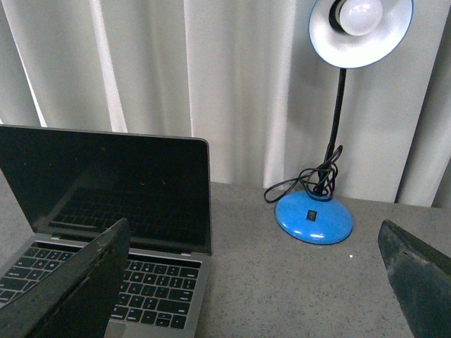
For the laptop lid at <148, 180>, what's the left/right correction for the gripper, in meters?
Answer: 0.108 meters left, roughly.
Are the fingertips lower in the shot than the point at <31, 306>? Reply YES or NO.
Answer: NO.
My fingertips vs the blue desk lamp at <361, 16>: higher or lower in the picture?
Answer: The fingertips are lower in the picture.
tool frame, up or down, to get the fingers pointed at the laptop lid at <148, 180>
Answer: The gripper should go down.
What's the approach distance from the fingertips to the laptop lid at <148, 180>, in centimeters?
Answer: The laptop lid at <148, 180>: 25.7 centimeters.
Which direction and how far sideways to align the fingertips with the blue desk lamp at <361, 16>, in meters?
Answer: Just about 0.158 meters right.
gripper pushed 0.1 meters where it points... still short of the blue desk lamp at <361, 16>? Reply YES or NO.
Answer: YES.
